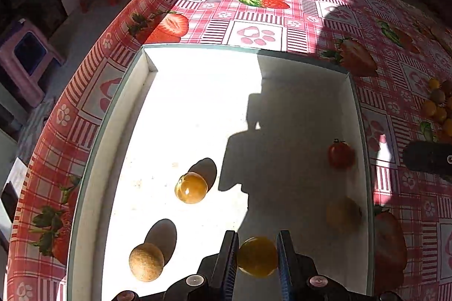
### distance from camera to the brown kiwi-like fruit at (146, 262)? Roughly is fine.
13 cm

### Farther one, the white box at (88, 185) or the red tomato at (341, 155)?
the red tomato

